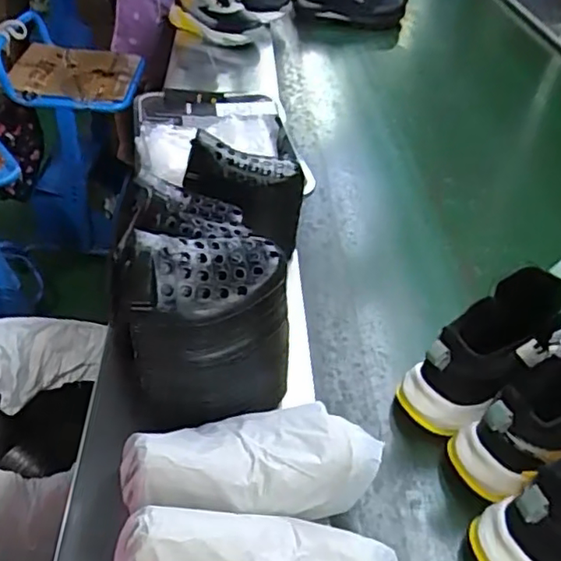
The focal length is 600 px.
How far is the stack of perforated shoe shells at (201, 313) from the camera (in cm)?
57.1
